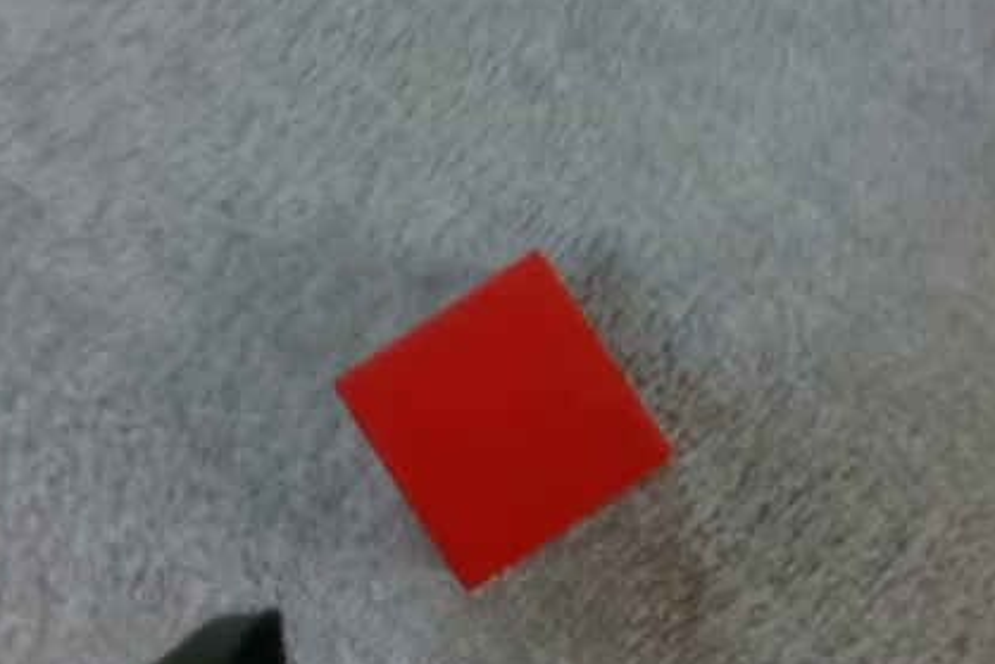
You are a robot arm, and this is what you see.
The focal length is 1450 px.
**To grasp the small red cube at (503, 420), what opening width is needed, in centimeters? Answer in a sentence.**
The true width of the small red cube at (503, 420) is 3.9 centimeters.

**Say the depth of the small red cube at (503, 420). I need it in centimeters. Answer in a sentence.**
In this image, the depth of the small red cube at (503, 420) is roughly 23.1 centimeters.

